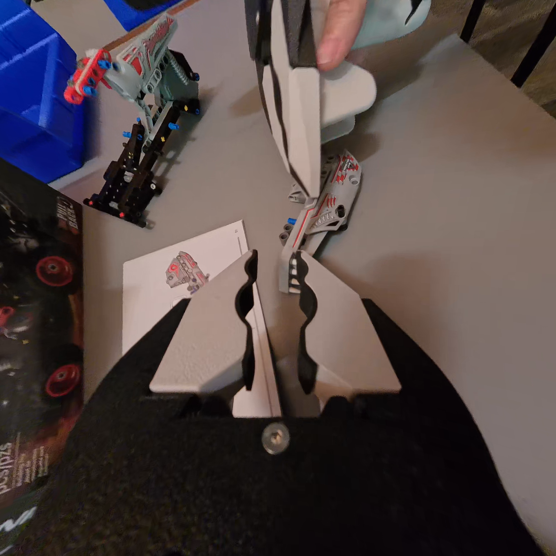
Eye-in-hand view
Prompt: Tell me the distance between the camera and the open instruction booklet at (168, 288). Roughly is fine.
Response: 21 centimetres

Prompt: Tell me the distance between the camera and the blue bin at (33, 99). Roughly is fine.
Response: 36 centimetres

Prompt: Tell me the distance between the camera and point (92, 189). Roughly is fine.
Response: 28 centimetres

